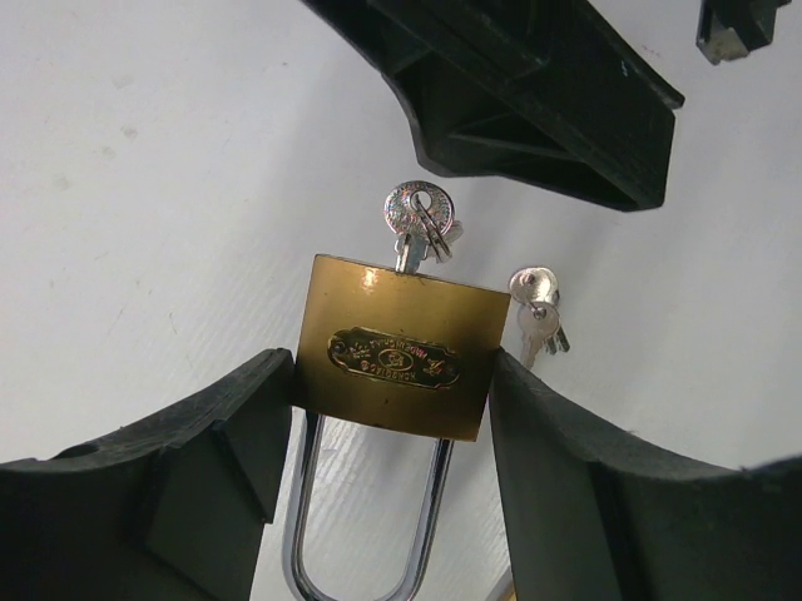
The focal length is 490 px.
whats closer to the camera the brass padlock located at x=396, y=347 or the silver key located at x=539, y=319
The brass padlock is closer to the camera.
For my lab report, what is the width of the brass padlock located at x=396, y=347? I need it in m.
Best guess: 0.055 metres.
